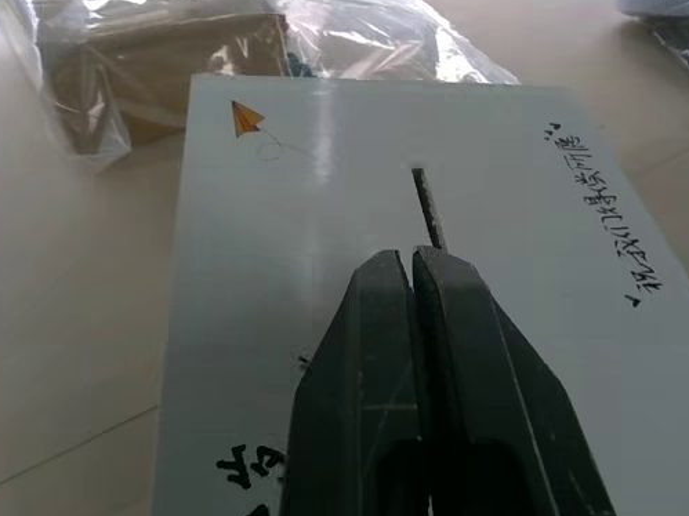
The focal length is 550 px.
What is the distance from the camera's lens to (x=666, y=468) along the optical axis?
0.345ft

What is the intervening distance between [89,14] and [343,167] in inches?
9.51

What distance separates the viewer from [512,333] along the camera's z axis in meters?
0.07

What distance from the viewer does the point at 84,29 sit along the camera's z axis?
28.8cm

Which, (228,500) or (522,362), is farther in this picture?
(228,500)

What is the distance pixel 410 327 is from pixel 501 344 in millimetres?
12

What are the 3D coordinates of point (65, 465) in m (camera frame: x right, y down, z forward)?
(-0.109, 0.082, 0.218)

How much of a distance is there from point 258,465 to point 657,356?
8.9cm

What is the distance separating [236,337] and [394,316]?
1.68 inches

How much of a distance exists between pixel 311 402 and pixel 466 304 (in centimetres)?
2.5

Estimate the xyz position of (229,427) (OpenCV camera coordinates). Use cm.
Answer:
(-2.0, 2.9, 9.6)

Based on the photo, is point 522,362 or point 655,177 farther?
point 655,177

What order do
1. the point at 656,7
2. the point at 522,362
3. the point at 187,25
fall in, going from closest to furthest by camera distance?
the point at 522,362 → the point at 187,25 → the point at 656,7

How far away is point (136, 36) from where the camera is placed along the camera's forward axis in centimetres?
29.1

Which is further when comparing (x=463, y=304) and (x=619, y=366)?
(x=619, y=366)

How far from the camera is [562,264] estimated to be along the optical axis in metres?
0.13

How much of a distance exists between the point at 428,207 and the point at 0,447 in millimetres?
198

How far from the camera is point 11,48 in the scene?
1.239 feet

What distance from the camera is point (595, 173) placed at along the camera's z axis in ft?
0.50

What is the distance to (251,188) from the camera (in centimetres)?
13.0

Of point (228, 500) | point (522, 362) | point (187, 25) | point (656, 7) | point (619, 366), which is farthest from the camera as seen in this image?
point (656, 7)

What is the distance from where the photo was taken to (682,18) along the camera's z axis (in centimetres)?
48.0

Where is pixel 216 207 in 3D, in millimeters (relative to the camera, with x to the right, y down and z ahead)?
(-29, -12, 126)
